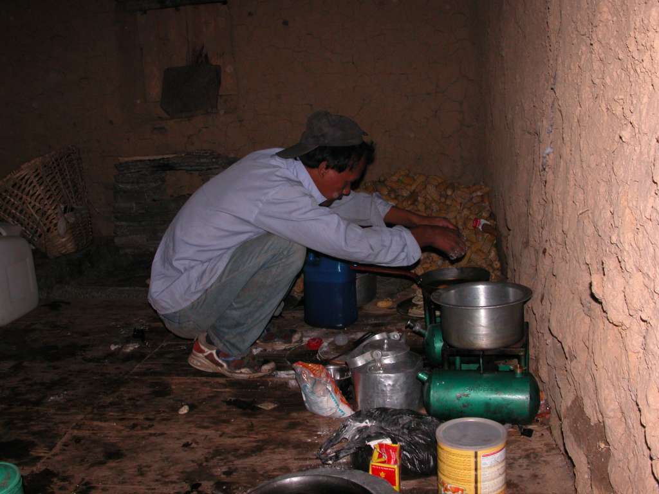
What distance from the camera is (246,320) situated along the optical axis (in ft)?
11.1

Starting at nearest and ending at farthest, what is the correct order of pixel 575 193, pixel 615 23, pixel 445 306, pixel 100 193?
pixel 615 23, pixel 575 193, pixel 445 306, pixel 100 193

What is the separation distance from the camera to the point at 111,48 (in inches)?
223

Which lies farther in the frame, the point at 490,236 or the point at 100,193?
the point at 100,193

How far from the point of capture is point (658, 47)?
1457 mm

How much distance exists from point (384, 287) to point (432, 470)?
225cm

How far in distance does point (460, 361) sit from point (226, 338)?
1197 mm

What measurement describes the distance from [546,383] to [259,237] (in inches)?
59.0

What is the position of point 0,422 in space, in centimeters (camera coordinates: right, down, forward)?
(-147, 78, 295)

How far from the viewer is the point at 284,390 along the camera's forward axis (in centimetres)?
318

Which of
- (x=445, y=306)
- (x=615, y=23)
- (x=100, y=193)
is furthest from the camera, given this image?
(x=100, y=193)

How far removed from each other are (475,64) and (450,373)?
3.19m

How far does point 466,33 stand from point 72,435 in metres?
3.98

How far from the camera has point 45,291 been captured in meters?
4.92

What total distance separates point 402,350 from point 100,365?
1.72 m

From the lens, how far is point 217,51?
552 centimetres

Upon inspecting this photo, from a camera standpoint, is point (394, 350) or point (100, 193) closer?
point (394, 350)

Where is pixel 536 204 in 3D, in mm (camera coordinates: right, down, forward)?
(907, -185, 2904)

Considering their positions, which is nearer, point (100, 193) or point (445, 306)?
point (445, 306)

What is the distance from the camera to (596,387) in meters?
2.00

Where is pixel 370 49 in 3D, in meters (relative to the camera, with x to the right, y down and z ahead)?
(0.33, -1.57, 5.27)

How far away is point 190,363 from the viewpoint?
3.45 m

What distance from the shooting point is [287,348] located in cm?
367
